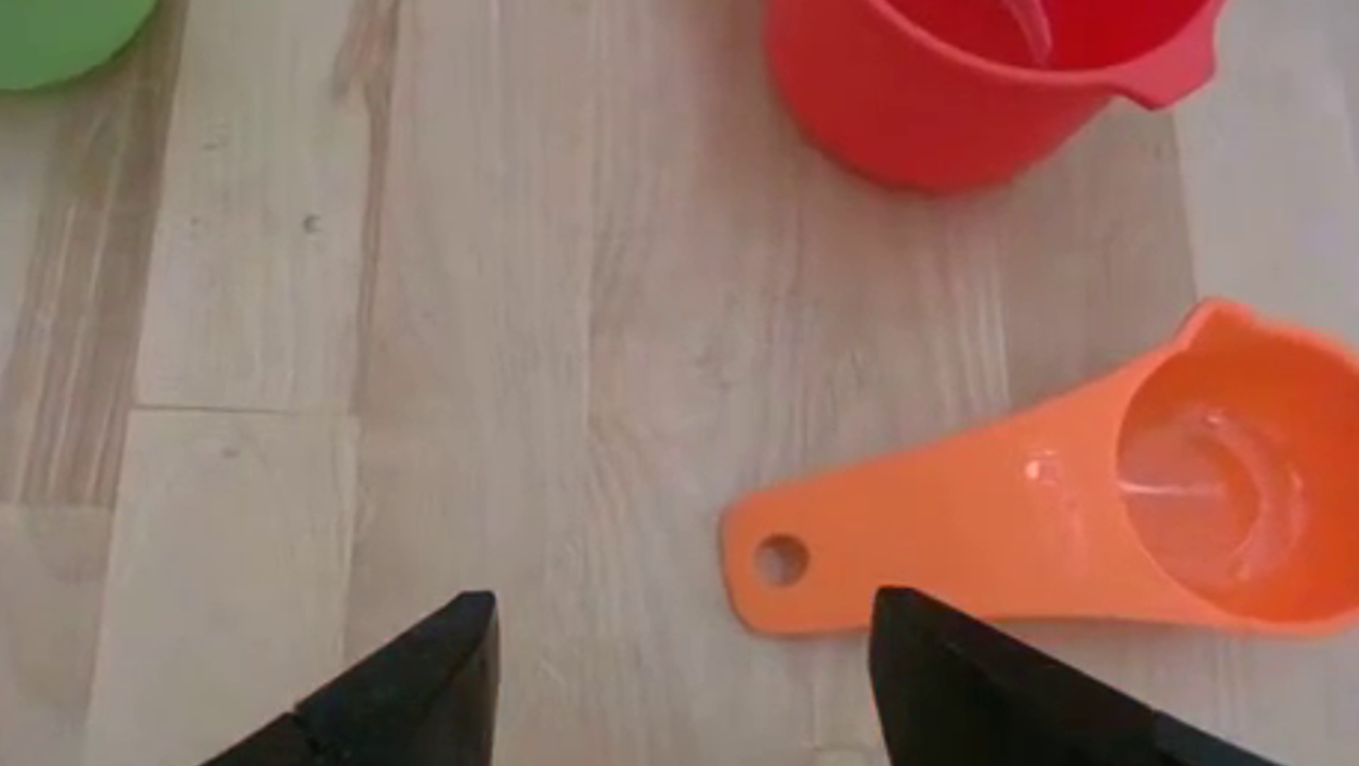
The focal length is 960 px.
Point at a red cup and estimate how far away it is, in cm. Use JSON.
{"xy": [983, 1], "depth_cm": 22.6}
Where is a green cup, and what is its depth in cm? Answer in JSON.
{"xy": [7, 1], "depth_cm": 17.4}
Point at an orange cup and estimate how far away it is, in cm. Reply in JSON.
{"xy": [1221, 491], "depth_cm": 19.9}
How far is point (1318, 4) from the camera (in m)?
0.241
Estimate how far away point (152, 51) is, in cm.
21.3
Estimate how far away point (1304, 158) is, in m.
0.230
